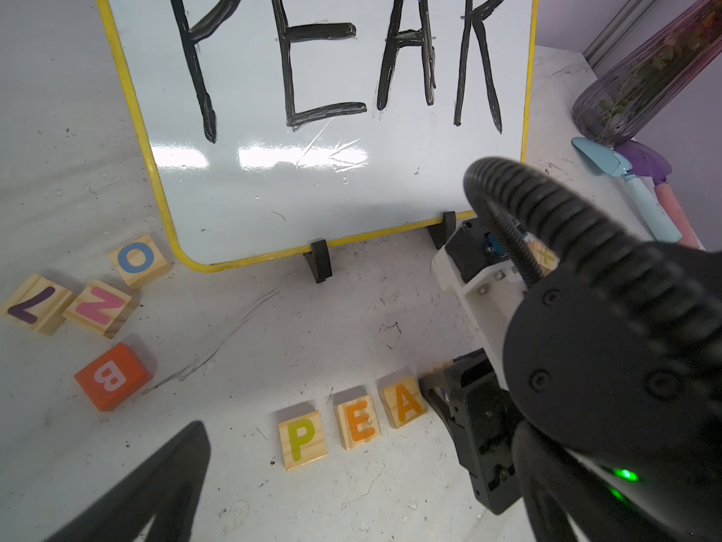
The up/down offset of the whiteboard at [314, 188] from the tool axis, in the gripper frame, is 29 mm up.
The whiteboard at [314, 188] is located 199 mm from the end effector's fingertips.
